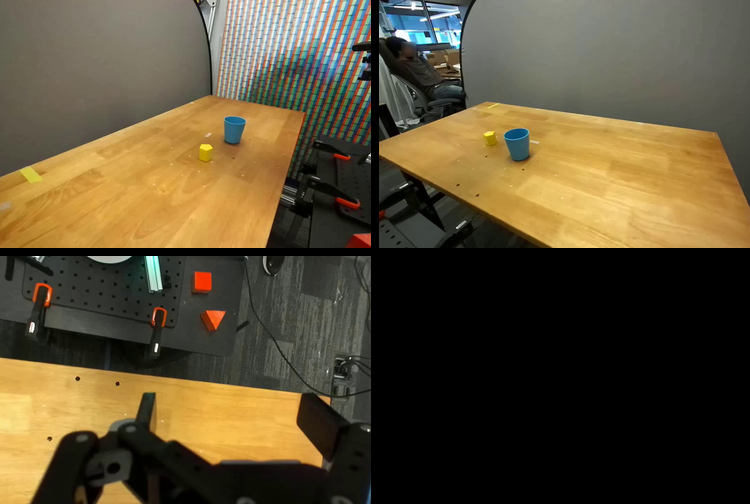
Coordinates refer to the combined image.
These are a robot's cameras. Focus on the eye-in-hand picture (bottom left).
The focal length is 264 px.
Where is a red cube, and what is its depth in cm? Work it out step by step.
Location: (201, 282)
Edges: (202, 272), (202, 293)
Size in pixels = 293 - 272 = 21 px
True size ~ 4.4 cm
Depth = focal length * true size / size in pixels = 264 * 4.4 / 21 = 55.3 cm
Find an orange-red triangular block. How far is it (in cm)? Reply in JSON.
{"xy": [213, 318], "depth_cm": 56.7}
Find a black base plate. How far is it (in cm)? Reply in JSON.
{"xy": [102, 290], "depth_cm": 53.0}
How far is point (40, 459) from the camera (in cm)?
53.1
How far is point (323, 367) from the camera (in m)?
1.58
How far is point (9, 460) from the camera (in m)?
0.52
